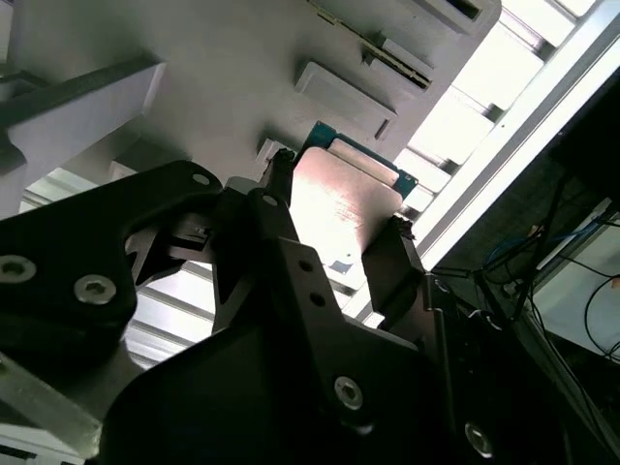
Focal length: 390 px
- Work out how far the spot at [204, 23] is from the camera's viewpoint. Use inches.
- The spot at [204, 23] sits about 7.8 in away.
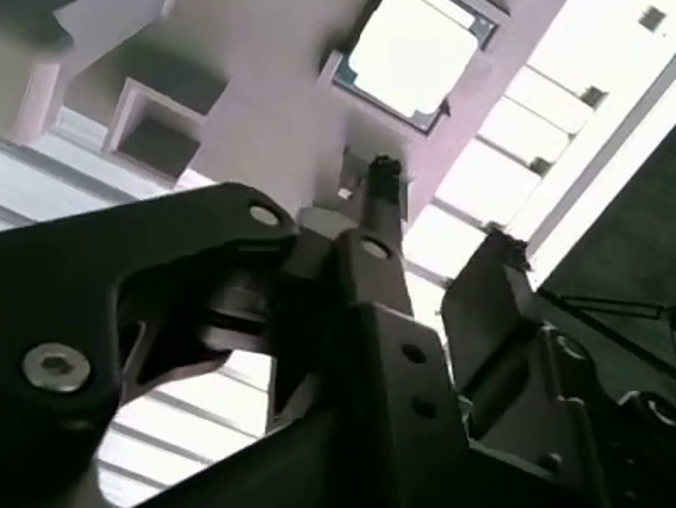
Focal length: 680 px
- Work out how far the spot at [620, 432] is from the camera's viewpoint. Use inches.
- The spot at [620, 432] sits about 3.9 in away.
